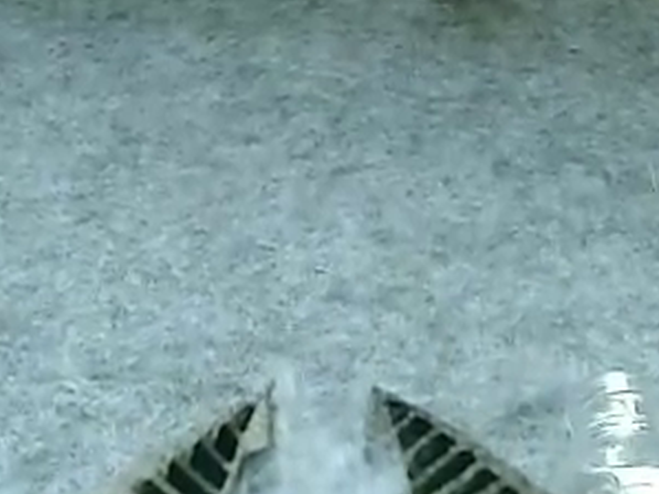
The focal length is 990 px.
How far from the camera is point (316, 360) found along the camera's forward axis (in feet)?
0.772

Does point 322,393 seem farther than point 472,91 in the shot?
No

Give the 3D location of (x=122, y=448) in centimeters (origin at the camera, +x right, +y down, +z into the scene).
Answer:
(-4.6, 4.5, 22.0)

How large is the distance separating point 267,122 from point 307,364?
8.9 centimetres

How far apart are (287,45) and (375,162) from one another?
2.42 inches

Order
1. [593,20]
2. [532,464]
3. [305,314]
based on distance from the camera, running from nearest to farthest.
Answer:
[532,464] < [305,314] < [593,20]

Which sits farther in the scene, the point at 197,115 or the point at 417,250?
the point at 197,115

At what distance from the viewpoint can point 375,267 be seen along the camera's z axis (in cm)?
25.4

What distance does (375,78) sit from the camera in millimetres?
306

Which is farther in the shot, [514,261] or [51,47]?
[51,47]

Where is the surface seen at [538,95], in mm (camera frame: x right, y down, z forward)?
(63, -45, 299)

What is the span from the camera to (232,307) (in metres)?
0.247

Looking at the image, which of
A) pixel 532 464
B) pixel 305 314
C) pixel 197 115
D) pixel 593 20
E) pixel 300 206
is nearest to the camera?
pixel 532 464

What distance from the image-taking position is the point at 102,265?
0.257 m

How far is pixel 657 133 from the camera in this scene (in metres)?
0.287

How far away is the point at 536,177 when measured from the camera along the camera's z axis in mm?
276

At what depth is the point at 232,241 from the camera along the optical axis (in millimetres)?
261

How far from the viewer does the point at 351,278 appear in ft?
0.826

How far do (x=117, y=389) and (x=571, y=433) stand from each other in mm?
104

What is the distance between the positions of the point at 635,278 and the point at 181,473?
0.169 meters

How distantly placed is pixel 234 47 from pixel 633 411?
17.0 centimetres

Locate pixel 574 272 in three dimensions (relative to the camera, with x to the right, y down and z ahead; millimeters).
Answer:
(62, 6, 252)

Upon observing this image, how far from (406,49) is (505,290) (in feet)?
0.333
